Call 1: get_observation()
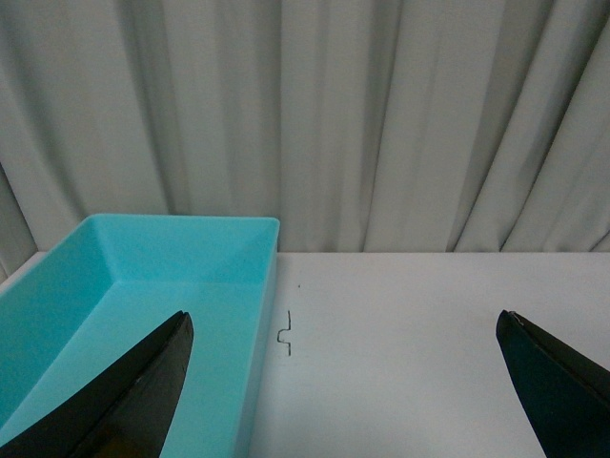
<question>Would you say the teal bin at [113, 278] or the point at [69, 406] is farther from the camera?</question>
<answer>teal bin at [113, 278]</answer>
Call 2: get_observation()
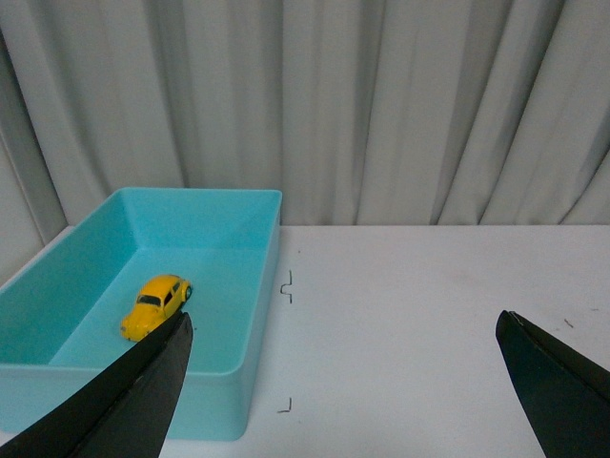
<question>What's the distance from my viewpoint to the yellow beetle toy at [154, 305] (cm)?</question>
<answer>41.4</answer>
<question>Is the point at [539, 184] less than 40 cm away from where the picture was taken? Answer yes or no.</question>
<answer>No.</answer>
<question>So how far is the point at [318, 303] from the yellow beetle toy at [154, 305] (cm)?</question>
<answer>19.8</answer>
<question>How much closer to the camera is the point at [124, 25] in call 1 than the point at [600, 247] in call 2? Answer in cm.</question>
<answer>21.1</answer>
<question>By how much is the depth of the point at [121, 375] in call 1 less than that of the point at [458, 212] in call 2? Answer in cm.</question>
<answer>53.5</answer>
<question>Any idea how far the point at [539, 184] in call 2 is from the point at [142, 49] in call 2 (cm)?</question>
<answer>58.9</answer>
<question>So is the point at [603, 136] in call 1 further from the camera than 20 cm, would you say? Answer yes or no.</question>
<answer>Yes.</answer>
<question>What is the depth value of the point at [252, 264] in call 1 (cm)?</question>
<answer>50.1</answer>
